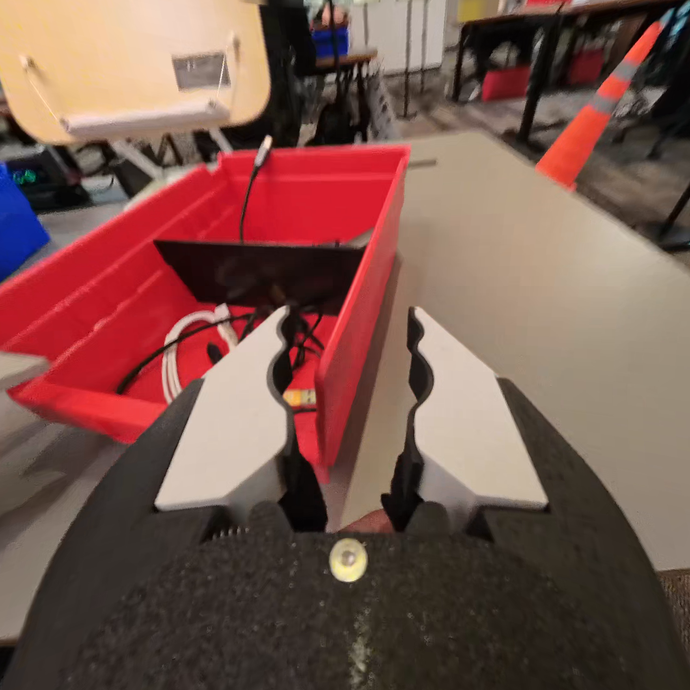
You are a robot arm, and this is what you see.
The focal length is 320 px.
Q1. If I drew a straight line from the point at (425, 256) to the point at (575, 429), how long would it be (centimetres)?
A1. 22.2 centimetres

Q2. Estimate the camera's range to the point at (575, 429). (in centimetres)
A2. Close to 19.5 centimetres.

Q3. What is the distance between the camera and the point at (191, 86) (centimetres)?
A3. Estimated at 42.5 centimetres.

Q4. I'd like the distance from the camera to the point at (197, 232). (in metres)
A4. The depth is 0.324 metres.

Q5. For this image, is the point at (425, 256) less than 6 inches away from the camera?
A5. nope

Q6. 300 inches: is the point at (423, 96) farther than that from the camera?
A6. nope

